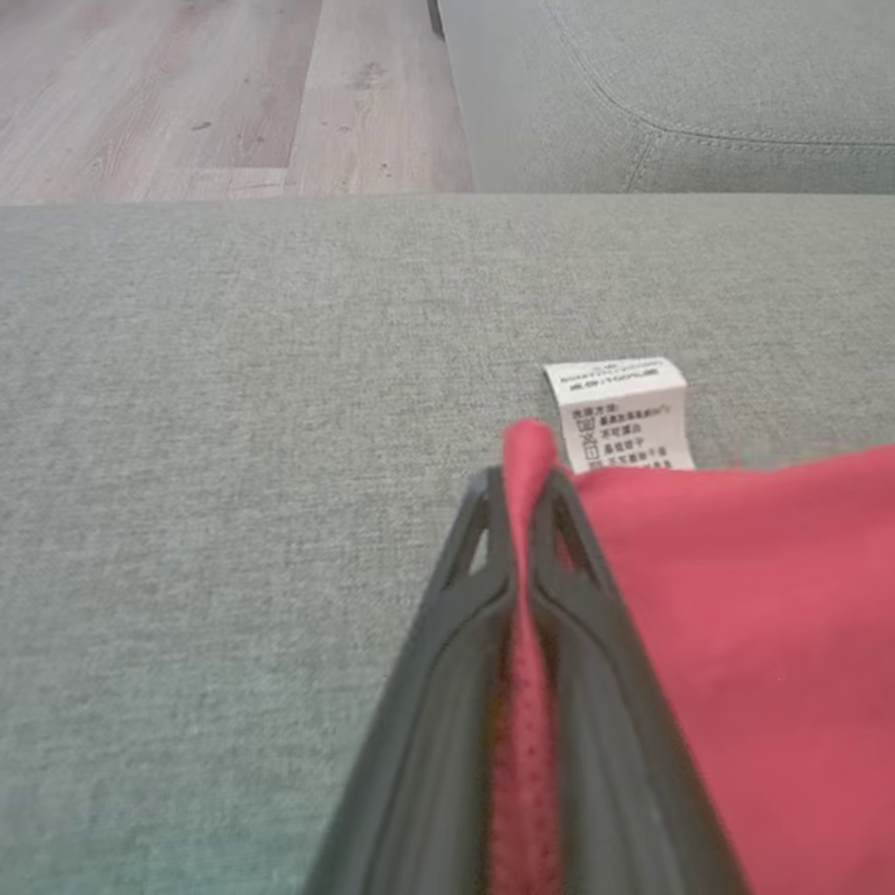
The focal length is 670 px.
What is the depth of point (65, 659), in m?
0.10
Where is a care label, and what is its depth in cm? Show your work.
Pixel: (619, 411)
Edges: (560, 420), (684, 411)
Size in the image = sqrt((684 - 560)^2 + (420 - 411)^2) = 124 px
True size ≈ 2.7 cm
Distance = focal length * true size / size in the image = 670 * 2.7 / 124 = 14.6 cm
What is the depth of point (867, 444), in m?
0.14
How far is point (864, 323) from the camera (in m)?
0.18
